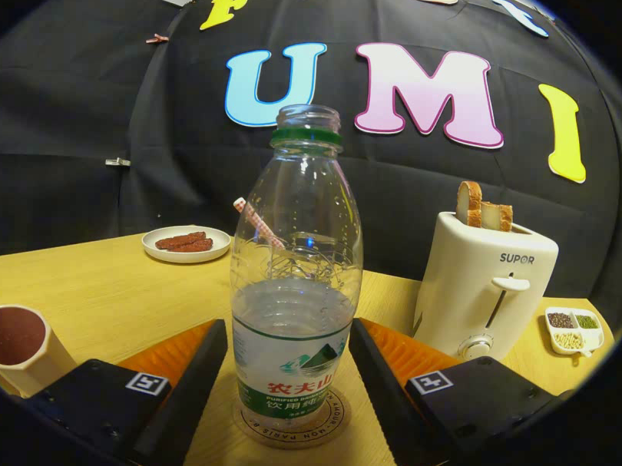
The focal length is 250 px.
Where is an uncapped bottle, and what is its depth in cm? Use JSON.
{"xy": [297, 272], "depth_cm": 10.3}
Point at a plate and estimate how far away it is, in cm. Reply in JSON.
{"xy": [186, 257], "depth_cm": 44.9}
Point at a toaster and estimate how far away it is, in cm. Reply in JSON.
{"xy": [484, 284], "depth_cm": 14.8}
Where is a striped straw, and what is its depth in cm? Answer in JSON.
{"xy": [257, 222], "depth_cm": 10.9}
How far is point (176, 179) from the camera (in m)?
0.836
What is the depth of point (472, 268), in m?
0.157
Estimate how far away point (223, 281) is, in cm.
40.0
